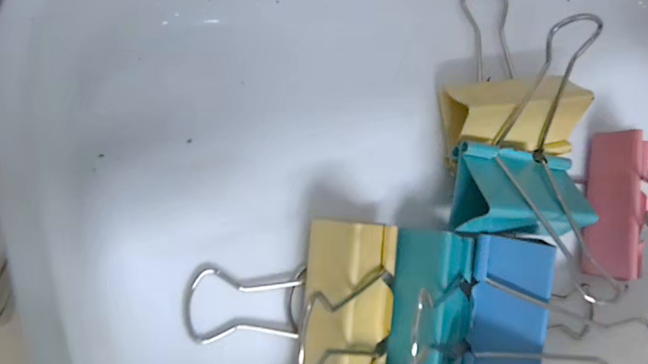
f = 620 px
true width of the blue clip at (x=515, y=194): 27 millimeters
the blue clip at (x=515, y=194) camera range: 198 millimeters
